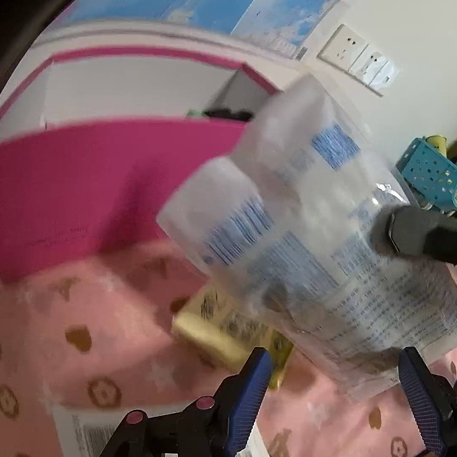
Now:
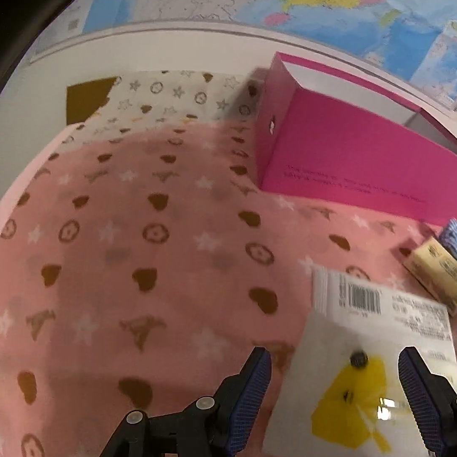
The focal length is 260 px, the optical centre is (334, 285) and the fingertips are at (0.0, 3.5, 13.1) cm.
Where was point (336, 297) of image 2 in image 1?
[75, 449]
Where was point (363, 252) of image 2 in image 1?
[111, 340]
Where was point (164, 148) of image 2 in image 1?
out of view
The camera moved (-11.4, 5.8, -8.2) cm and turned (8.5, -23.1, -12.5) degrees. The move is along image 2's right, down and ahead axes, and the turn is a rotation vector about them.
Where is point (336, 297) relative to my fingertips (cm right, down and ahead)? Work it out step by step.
Match in image 1: (75, 449)
Lens distortion: too large to triangulate
Estimated depth ~ 17.6 cm
Right of the camera = (x - centre x) * depth / focal length = (336 - 334) * 17.6 / 260 = 0.1 cm
Down from the camera = (y - centre y) * depth / focal length = (297 - 285) * 17.6 / 260 = 0.8 cm
Offset = (right, down, depth) - fingertips = (0.1, 0.8, 17.6) - (0.0, 3.5, 13.1) = (0.1, -2.7, 4.5) cm
Between the fingers? no
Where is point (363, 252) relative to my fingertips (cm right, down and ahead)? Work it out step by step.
Match in image 1: (111, 340)
Lens distortion: too large to triangulate
Estimated depth ~ 23.2 cm
Right of the camera = (x - centre x) * depth / focal length = (363 - 334) * 23.2 / 260 = 2.6 cm
Down from the camera = (y - centre y) * depth / focal length = (252 - 285) * 23.2 / 260 = -2.9 cm
Offset = (right, down, depth) - fingertips = (2.6, -2.9, 23.2) - (0.0, 3.5, 13.1) = (2.6, -6.4, 10.1) cm
Between the fingers? no
